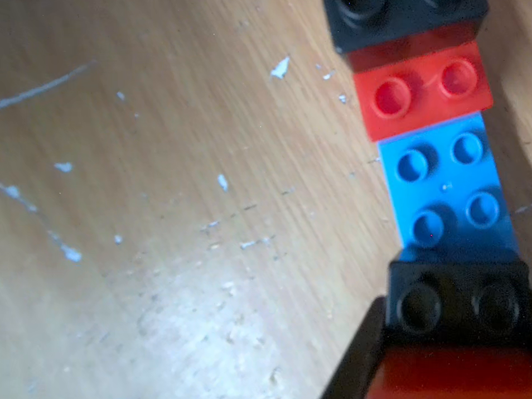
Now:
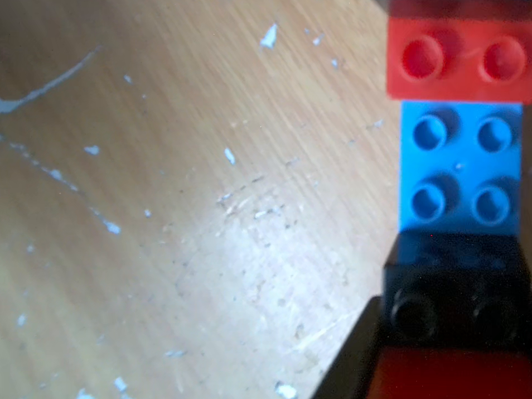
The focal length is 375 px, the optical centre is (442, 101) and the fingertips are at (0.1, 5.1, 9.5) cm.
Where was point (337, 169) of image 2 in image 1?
[335, 201]
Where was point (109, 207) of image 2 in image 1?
[72, 231]
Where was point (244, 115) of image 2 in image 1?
[245, 141]
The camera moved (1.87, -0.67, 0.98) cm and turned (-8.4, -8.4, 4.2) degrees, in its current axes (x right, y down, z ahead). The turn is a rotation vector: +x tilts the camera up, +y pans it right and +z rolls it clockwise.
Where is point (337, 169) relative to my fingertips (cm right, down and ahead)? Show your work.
In image 1: (335, 201)
Lens distortion: small
With the camera's turn undone = (335, 201) rotated by (8.4, 8.4, -4.2) degrees = (400, 147)
Disparity in x = 400 − 337 = 63 px
Pixels from centre = 400 − 442 = -42 px
Depth = (focal length × move right − pixels from centre × move ahead) / disparity = (375 × 1.87 − (-42) × 0.98) / 63 = (701.25 − (-41.16)) / 63 = 742.41 / 63 = 11.8 cm
Right of the camera = (x − centre x) × depth / focal length = (337 − 442) × 11.8 / 375 = -3.3 cm
Down from the camera = (y − centre y) × depth / focal length = (169 − 101) × 11.8 / 375 = 2.1 cm
From the fingertips = (right, down, depth) − fingertips = (-3.3, 2.1, 11.8) − (0.1, 5.1, 9.5) = (-3.4, -3.0, 2.3) cm
If I closed now, would that point be between the fingertips? no
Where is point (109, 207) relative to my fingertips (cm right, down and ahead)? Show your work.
In image 1: (72, 231)
Lens distortion: small
With the camera's turn undone = (72, 231) rotated by (8.4, 8.4, -4.2) degrees = (185, 182)
Disparity in x = 185 − 109 = 76 px
Pixels from centre = 185 − 442 = -257 px
Depth = (focal length × move right − pixels from centre × move ahead) / disparity = (375 × 1.87 − (-257) × 0.98) / 76 = (701.25 − (-251.86)) / 76 = 953.11 / 76 = 12.5 cm
Right of the camera ≈ -11.2 cm
Down from the camera ≈ 3.3 cm
From the fingertips = (right, down, depth) − fingertips = (-11.2, 3.3, 12.5) − (0.1, 5.1, 9.5) = (-11.3, -1.8, 3.0) cm
If I closed now, would that point be between the fingertips? no
